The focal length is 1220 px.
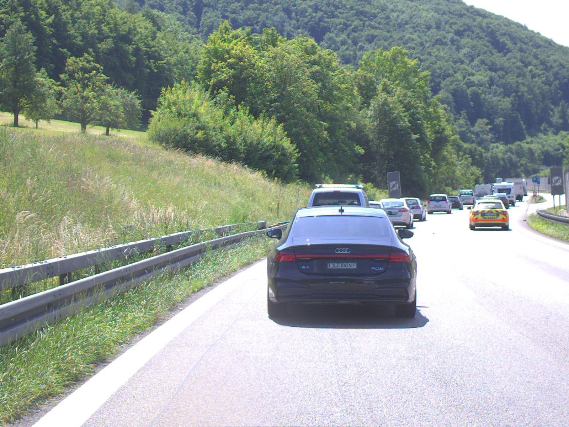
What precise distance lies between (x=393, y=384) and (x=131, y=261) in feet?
22.9

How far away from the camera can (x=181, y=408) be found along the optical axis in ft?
29.1

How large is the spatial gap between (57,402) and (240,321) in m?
6.36

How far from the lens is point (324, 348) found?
12.3 metres

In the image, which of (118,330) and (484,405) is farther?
(118,330)

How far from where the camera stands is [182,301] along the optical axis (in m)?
16.4

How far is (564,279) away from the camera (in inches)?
916

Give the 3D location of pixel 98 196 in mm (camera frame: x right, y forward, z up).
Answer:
(-4637, 30429, 410)

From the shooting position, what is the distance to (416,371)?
10.8 metres

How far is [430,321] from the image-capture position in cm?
1514

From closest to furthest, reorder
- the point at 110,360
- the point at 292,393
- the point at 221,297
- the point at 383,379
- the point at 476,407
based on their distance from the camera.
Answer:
the point at 476,407 → the point at 292,393 → the point at 383,379 → the point at 110,360 → the point at 221,297

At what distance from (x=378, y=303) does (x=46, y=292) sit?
4.66 metres

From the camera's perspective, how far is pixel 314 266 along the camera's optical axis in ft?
46.9

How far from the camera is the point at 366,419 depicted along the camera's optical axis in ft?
27.8

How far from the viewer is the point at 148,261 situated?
16.7 meters

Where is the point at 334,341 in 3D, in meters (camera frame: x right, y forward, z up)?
(0.54, 13.11, -1.37)

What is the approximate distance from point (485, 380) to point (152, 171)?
40193 millimetres

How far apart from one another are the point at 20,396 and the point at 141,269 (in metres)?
7.02

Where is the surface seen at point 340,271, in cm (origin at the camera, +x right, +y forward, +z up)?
(65, 1426, -67)

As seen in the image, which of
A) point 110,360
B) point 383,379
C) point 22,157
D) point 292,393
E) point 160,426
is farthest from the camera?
point 22,157

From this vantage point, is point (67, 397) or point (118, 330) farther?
point (118, 330)

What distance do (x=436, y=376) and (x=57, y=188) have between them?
18951 mm

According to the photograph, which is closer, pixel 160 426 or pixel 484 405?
pixel 160 426
